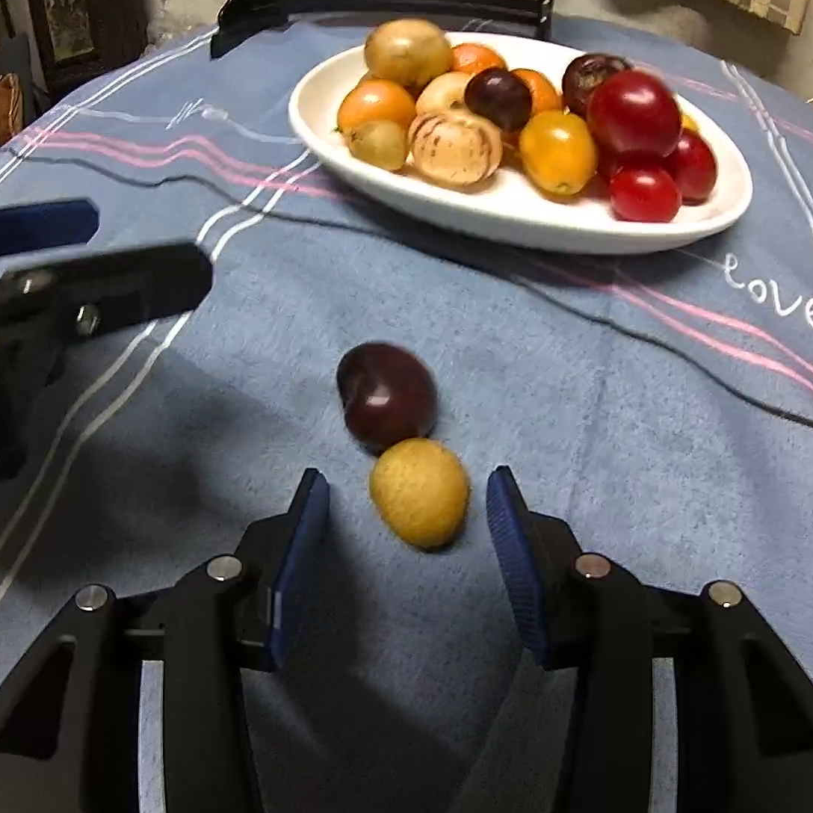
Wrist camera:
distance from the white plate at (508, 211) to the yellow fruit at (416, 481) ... 9.1 centimetres
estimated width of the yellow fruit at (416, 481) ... 2.4 centimetres
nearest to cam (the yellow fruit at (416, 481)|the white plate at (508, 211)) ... the yellow fruit
